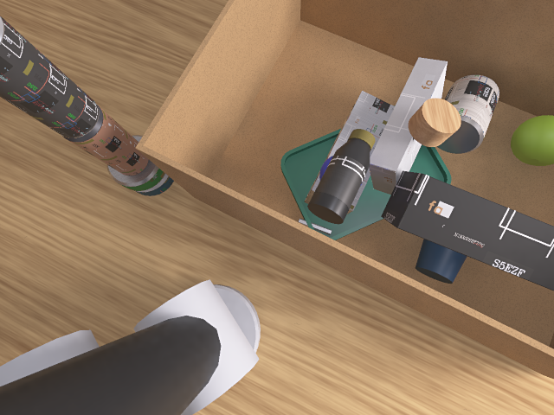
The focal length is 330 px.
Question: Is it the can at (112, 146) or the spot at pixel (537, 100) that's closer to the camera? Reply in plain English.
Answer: It's the can at (112, 146).

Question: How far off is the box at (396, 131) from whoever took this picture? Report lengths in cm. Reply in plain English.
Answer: Close to 42.9 cm.

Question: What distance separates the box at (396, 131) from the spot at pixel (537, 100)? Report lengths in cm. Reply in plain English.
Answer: It's about 29.9 cm.

